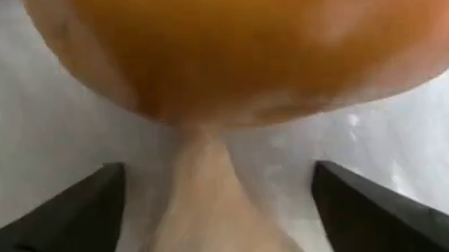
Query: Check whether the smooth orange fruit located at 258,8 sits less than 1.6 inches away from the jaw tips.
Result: no
